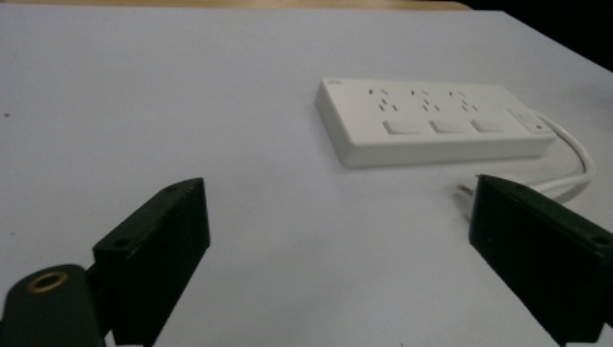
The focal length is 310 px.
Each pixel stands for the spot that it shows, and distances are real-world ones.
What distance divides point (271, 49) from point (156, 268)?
31.9 centimetres

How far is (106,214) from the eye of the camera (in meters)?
0.181

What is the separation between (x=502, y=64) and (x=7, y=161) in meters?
0.551

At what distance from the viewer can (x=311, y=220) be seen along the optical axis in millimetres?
204

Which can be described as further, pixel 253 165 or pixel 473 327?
pixel 253 165

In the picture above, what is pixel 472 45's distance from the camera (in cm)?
47.5

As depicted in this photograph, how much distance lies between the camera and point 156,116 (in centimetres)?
24.4

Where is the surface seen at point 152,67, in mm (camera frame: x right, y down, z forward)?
(-141, -98, 286)

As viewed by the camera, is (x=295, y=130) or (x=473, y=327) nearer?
(x=473, y=327)

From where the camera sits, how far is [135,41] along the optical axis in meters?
0.310

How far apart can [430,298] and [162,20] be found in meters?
0.377

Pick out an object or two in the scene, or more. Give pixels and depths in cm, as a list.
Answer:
- strip (434, 123): 25.8 cm

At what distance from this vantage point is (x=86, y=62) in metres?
0.273

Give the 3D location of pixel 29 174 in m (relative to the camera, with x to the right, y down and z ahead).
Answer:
(-0.169, 0.000, 0.189)

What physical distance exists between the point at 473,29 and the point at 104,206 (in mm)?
592

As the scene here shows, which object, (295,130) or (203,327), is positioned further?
(295,130)

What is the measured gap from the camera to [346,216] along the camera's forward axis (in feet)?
0.694

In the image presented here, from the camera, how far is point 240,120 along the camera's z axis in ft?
0.846
